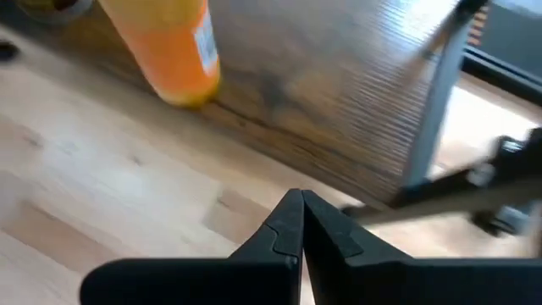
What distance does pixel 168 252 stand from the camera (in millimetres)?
257

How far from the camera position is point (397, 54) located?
21.3 cm

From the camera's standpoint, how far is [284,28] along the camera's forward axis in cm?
21.0

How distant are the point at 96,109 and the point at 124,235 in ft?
0.45

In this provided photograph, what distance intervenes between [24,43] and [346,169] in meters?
0.38

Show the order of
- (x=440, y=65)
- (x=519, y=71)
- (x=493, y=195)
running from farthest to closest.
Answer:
(x=519, y=71), (x=440, y=65), (x=493, y=195)

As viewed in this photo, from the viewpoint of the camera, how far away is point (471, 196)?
133 mm

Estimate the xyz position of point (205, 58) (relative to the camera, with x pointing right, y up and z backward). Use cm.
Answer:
(-4.0, 5.4, -15.5)

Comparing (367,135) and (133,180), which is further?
(133,180)

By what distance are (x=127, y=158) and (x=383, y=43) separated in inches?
10.31

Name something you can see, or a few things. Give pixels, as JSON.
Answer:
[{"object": "brown jar", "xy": [174, 51]}]

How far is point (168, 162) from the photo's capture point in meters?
0.28

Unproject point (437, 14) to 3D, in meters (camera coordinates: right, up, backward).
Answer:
(0.135, 0.117, -0.229)

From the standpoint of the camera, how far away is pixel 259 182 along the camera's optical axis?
286mm

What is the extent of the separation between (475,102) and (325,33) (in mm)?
253

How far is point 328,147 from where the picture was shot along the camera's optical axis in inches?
7.21

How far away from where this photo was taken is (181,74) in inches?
6.05

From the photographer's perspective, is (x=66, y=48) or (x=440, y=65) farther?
(x=440, y=65)
